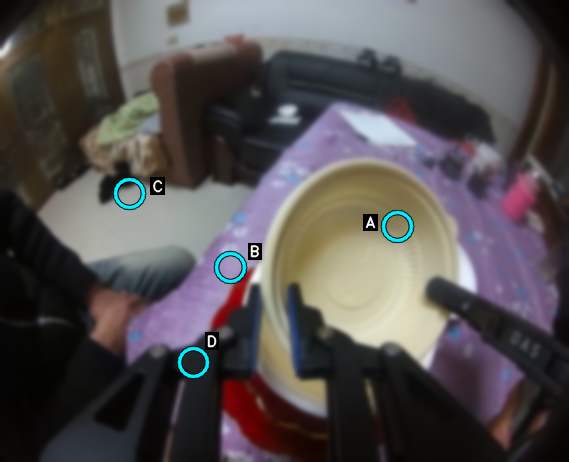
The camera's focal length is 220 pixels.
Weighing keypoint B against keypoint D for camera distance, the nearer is keypoint D.
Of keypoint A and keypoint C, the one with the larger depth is keypoint C.
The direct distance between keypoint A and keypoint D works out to 16.5 cm.
